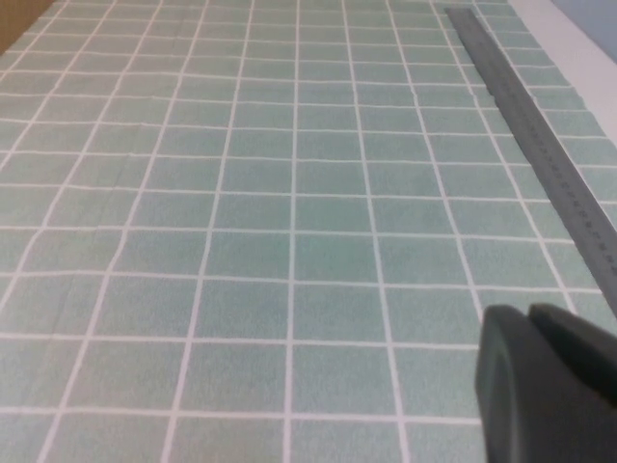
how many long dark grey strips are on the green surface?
just one

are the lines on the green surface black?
no, they're a pale whitish colour

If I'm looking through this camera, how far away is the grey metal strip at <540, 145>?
Looks like 42.4 centimeters.

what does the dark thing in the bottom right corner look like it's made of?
it looks like dark plastic or rubber, though it's blurry.

